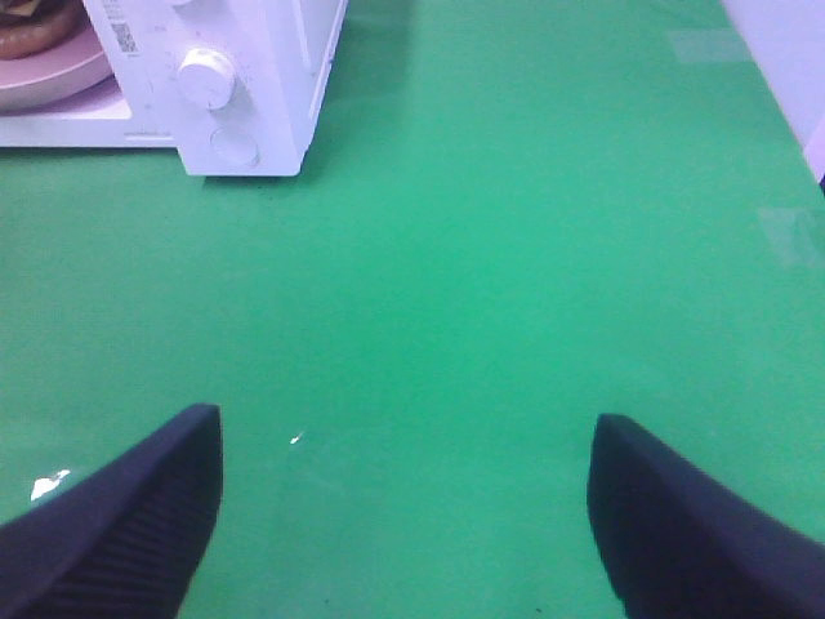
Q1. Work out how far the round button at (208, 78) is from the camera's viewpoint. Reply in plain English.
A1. The z-distance from the camera to the round button at (208, 78) is 17.1 inches.

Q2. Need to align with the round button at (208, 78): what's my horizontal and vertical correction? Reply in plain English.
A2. The lateral and vertical move bringing the gripper in line with the round button at (208, 78) is 5.1 inches to the left and 1.9 inches up.

